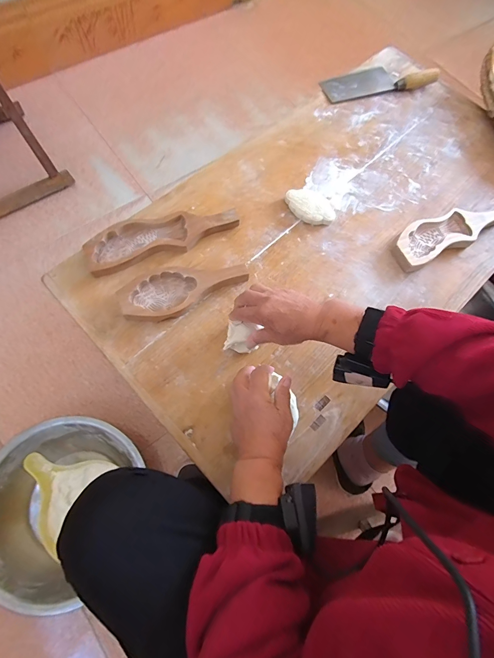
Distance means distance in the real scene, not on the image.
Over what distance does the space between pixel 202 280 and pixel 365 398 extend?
323 millimetres

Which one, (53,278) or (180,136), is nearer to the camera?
(53,278)

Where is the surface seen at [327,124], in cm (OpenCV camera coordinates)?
(17.7, -44.6, 73.0)

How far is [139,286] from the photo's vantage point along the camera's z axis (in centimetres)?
54.7

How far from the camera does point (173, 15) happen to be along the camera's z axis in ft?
4.030

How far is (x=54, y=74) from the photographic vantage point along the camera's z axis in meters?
1.148

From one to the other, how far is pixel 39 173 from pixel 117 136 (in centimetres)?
26.6

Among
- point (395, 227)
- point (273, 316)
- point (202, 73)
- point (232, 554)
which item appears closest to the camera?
point (232, 554)

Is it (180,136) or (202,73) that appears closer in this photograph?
(180,136)

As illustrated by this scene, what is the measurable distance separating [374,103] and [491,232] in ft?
1.280

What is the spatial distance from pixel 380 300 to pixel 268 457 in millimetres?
350

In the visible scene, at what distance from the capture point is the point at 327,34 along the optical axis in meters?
1.266

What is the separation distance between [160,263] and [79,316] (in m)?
0.160

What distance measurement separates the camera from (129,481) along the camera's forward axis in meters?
0.366

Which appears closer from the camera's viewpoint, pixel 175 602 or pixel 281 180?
pixel 175 602

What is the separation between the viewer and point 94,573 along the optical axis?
32.5cm

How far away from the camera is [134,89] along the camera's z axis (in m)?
1.149

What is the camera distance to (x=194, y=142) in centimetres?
106.9

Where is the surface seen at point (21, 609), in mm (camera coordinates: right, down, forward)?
(-389, 483, 576)

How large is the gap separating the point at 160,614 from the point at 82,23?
1559 mm

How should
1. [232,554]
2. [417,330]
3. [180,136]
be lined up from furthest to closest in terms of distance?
[180,136] > [417,330] > [232,554]

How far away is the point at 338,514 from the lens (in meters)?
0.723

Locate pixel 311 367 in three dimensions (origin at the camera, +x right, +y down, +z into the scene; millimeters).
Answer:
(104, 62, 537)
